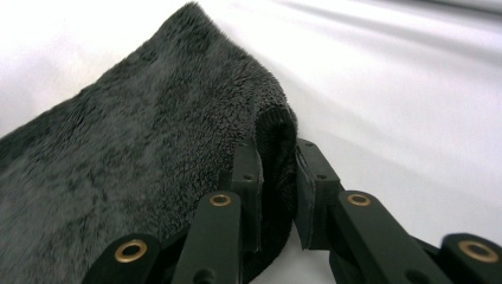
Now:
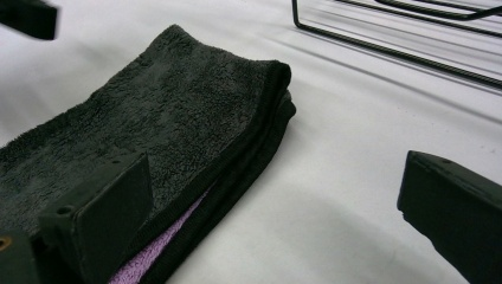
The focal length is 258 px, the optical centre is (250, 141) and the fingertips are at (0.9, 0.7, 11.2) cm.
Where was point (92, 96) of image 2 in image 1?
[81, 95]
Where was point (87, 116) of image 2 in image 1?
[68, 125]
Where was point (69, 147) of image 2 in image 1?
[42, 166]
